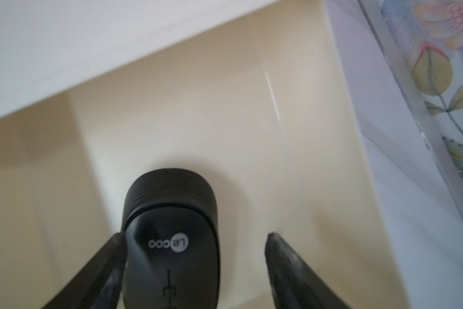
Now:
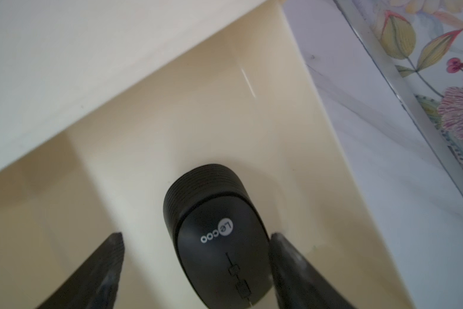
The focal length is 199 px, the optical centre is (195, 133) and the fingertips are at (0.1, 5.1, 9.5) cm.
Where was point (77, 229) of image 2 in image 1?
[63, 204]
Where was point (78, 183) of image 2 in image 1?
[73, 155]
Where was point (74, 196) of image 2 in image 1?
[66, 168]
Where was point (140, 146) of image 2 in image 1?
[143, 129]
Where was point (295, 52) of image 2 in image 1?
[333, 54]
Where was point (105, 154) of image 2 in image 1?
[105, 130]
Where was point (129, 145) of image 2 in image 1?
[131, 125]
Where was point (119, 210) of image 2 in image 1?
[110, 192]
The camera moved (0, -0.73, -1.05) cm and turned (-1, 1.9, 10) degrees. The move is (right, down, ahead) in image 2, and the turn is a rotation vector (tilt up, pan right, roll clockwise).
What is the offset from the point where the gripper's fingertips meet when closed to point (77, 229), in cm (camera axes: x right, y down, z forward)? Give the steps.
Match in image 1: (63, 204)
Lens distortion: small
Without the rotation = (63, 204) rotated by (1, -1.9, -10) degrees = (69, 224)
Parallax in x = 69 - 77 = -8 px, too small to triangulate
Estimated depth: about 14.0 cm
Right of the camera: about -8.3 cm
Down from the camera: about 6.3 cm
From the fingertips = (right, down, depth) - fingertips = (-8.3, 6.3, 14.0) - (0.1, 5.1, 9.5) = (-8.4, 1.2, 4.5) cm
Between the fingers? no
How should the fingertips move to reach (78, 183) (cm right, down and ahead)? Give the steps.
Match in image 1: (73, 155)
Lens distortion: small
Without the rotation = (73, 155) rotated by (1, -1.9, -10) degrees = (70, 174)
Parallax in y = 174 - 183 = -9 px, too small to triangulate
Estimated depth: about 14.1 cm
Right of the camera: about -8.3 cm
Down from the camera: about 3.3 cm
From the fingertips = (right, down, depth) - fingertips = (-8.3, 3.3, 14.1) - (0.1, 5.1, 9.5) = (-8.4, -1.8, 4.6) cm
Between the fingers? no
